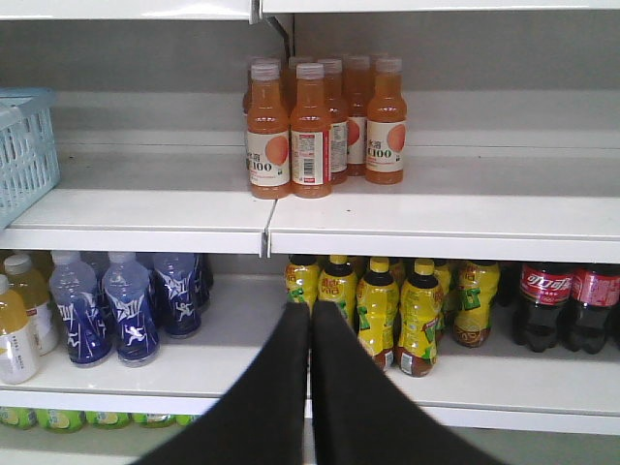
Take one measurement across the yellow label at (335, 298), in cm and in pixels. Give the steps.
True span ≈ 6.0 cm
Edges: (318, 297), (354, 300)
Apparent span = √((354 - 318)² + (300 - 297)²) = 36 px
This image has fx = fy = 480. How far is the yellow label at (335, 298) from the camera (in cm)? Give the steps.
Distance = focal length · true span / apparent span = 480 · 6.0 / 36 = 80.0 cm
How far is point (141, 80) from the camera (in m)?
0.91
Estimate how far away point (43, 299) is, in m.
0.83
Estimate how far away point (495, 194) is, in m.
0.74
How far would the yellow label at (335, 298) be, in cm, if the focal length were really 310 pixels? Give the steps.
Distance = focal length · true span / apparent span = 310 · 6.0 / 36 = 51.7 cm
